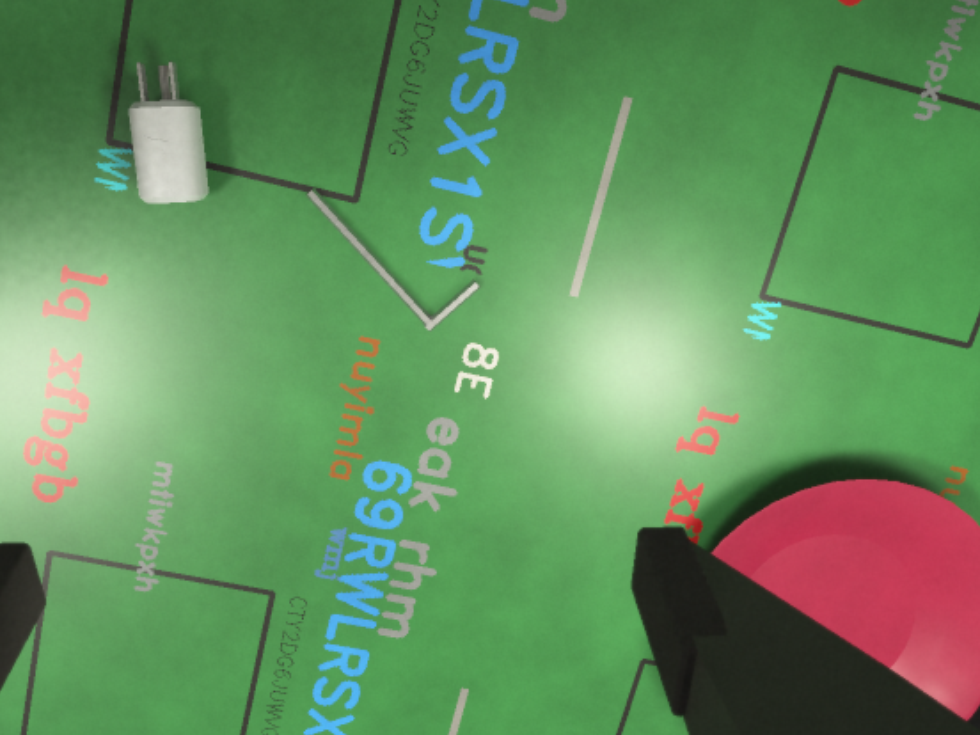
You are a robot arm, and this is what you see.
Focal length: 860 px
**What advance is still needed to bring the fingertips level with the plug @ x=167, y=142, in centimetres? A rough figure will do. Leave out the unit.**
27

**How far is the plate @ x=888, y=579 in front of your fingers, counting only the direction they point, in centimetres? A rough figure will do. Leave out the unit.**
25

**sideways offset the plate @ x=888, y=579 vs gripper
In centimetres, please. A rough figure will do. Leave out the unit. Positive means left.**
-25

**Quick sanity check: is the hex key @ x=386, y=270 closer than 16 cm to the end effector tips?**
No.

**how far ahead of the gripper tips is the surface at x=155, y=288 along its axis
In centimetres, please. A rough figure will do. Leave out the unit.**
28

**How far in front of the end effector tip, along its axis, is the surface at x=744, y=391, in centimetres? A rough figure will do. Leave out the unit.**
28

